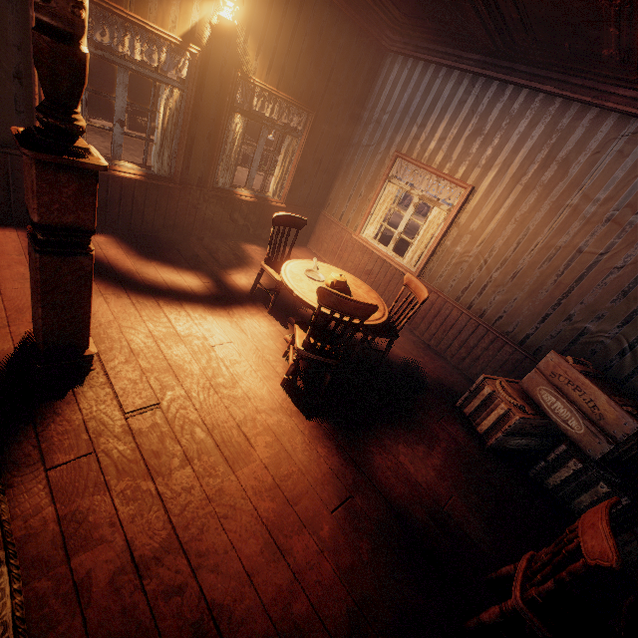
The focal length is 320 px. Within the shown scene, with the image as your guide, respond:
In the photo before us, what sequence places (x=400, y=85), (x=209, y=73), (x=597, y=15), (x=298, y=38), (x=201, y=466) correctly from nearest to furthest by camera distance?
(x=201, y=466) → (x=597, y=15) → (x=209, y=73) → (x=298, y=38) → (x=400, y=85)

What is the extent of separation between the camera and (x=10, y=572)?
1541mm

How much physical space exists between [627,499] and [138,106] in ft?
22.2

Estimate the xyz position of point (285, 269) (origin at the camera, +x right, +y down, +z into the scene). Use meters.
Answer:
(-0.39, -0.58, 3.73)

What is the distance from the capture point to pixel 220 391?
9.71 ft

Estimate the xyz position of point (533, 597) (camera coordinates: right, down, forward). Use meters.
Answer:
(1.25, 1.62, 1.86)

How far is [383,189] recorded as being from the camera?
229 inches

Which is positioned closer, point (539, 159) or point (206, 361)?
point (206, 361)

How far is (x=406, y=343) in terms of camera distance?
5277 millimetres

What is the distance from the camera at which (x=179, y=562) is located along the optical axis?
6.04ft

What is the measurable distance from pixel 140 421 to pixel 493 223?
5070 millimetres

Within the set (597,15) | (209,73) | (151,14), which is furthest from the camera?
(209,73)

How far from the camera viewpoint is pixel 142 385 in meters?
2.65

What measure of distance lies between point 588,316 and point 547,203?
1573mm

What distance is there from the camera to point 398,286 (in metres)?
5.85

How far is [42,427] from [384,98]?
21.5 feet

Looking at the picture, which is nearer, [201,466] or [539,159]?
[201,466]

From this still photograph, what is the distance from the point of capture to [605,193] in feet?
12.7

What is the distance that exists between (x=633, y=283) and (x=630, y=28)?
257cm

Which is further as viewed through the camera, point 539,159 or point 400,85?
point 400,85

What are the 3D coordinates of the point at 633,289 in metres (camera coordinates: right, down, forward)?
(3.76, -0.35, 3.81)

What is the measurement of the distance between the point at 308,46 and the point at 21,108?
3693 millimetres

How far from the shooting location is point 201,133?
4.46 metres
